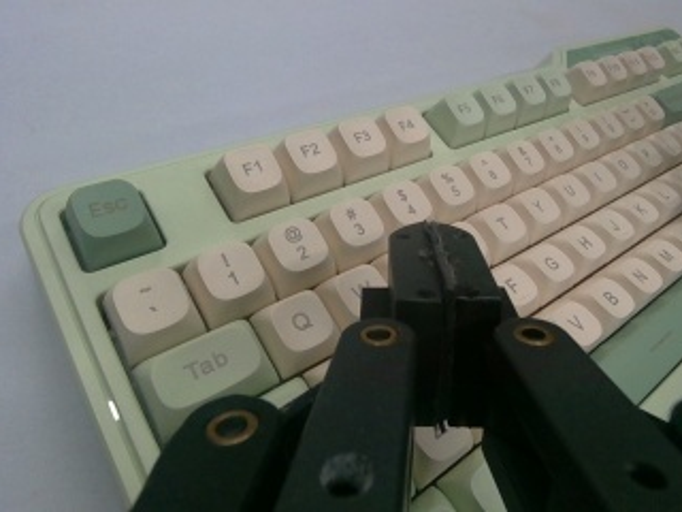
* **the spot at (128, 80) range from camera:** 20 centimetres.
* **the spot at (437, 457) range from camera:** 10 centimetres.
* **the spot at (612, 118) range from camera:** 19 centimetres.
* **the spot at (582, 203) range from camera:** 16 centimetres.
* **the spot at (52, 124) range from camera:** 18 centimetres.
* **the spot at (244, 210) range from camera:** 13 centimetres.
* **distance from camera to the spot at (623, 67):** 22 centimetres.
